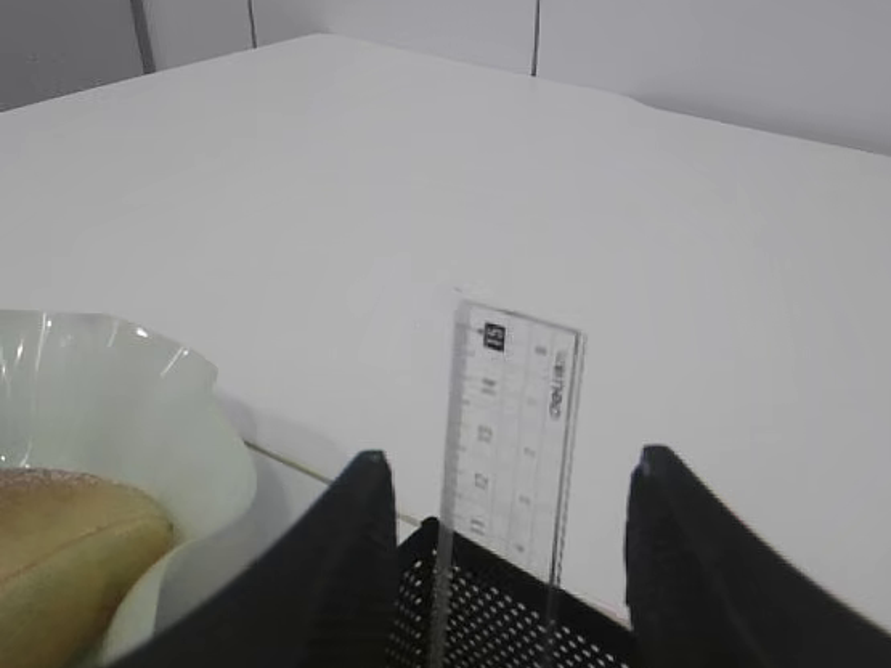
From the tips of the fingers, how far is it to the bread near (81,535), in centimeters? Looks like 17.2 cm.
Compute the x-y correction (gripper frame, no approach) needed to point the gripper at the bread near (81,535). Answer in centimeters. Move the gripper 12.3 cm to the left and 8.3 cm down.
